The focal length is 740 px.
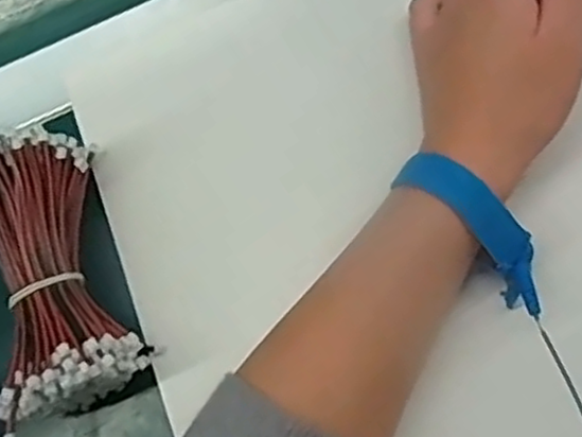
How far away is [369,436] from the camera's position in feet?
1.010

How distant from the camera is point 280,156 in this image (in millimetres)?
428

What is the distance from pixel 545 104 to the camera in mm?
293

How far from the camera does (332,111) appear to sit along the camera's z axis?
1.431 ft

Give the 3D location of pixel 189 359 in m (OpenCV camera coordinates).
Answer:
(-0.046, 0.065, 0.351)

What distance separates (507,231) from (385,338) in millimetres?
69

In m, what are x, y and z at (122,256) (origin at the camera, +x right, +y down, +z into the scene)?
(-0.080, 0.018, 0.371)

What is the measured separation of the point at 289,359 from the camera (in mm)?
311

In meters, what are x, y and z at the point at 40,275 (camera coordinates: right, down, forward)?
(-0.107, 0.024, 0.335)

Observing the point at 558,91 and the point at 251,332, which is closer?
the point at 558,91

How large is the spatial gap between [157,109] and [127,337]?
12.9 centimetres

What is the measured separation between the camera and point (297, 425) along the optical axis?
272 millimetres

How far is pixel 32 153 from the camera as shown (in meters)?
0.341

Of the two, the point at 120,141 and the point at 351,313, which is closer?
the point at 351,313

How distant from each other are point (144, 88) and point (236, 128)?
0.174 ft

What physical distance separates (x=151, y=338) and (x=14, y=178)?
93 millimetres

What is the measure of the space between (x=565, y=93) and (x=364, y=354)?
5.42 inches

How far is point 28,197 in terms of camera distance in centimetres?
34.0

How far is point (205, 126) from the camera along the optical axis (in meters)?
0.410

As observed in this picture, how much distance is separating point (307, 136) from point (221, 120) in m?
0.052

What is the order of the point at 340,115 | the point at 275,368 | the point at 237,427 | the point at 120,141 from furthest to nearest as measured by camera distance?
the point at 340,115 > the point at 120,141 > the point at 275,368 > the point at 237,427

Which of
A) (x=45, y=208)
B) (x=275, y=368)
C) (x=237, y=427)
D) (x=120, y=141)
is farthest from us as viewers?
(x=120, y=141)

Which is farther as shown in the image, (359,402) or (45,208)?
(45,208)
